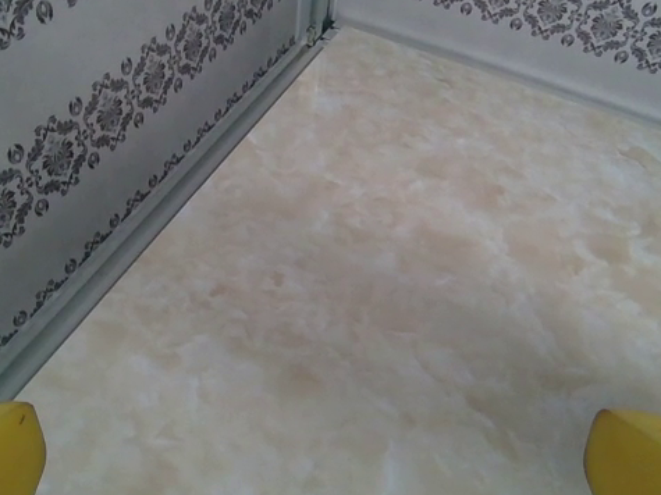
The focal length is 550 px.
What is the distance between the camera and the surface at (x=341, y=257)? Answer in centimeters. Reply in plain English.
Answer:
The surface at (x=341, y=257) sits 45.9 centimetres from the camera.
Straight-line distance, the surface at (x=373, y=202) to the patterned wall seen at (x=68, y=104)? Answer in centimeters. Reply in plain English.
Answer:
The distance separating the surface at (x=373, y=202) and the patterned wall seen at (x=68, y=104) is roughly 26.3 centimetres.
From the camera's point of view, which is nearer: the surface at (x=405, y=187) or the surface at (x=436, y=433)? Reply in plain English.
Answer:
In the depth comparison of the surface at (x=405, y=187) and the surface at (x=436, y=433), the closer one is the surface at (x=436, y=433).
